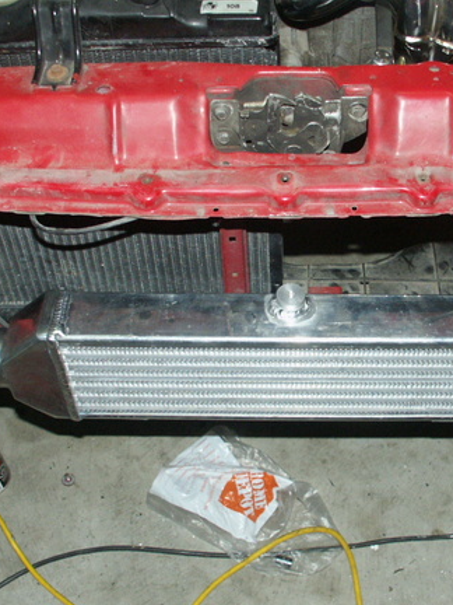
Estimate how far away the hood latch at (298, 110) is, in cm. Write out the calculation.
Edges: (208, 114), (368, 114)
Physical span ≈ 14.9 cm
Span in pixels = 368 − 208 = 160 px
Focal length ≈ 940 px
Depth = focal length × physical span ÷ span in pixels = 940 × 14.9 ÷ 160 = 87.5 cm
